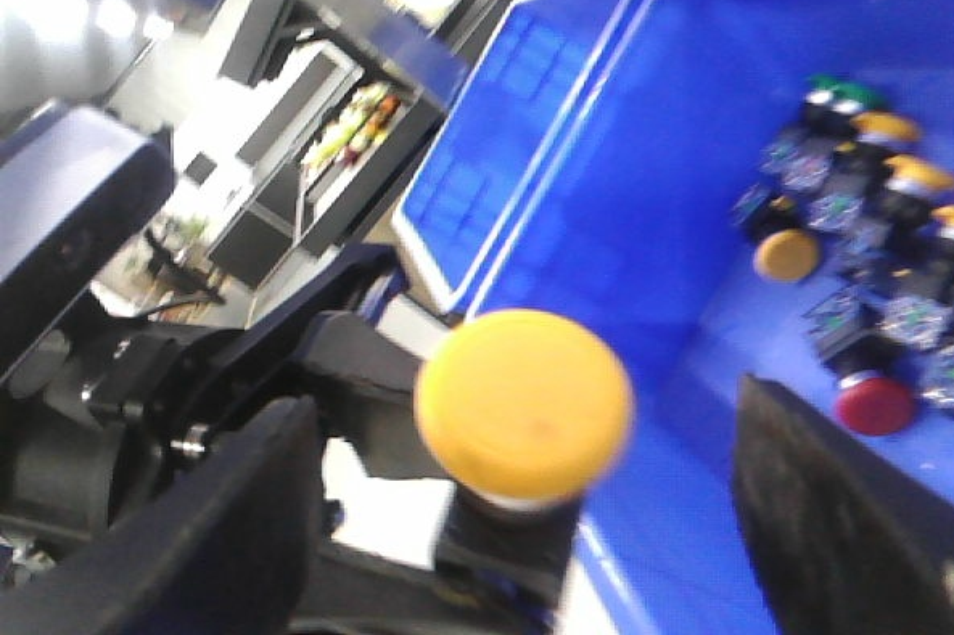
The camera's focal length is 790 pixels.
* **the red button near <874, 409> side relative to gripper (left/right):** right
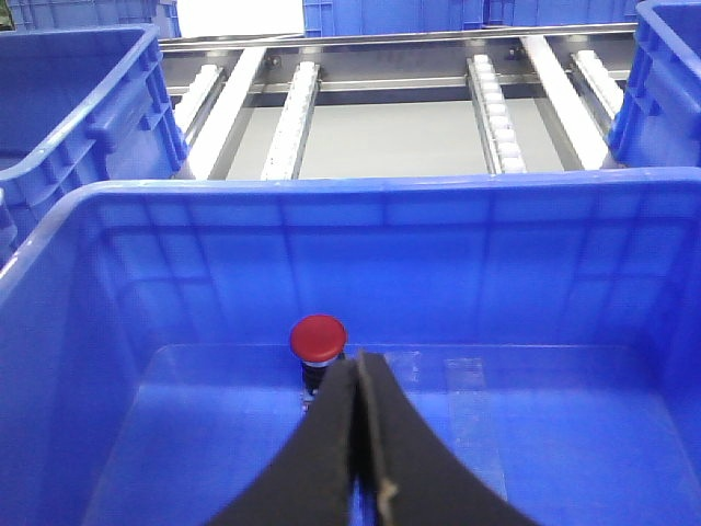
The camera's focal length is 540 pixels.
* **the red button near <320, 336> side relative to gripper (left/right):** left
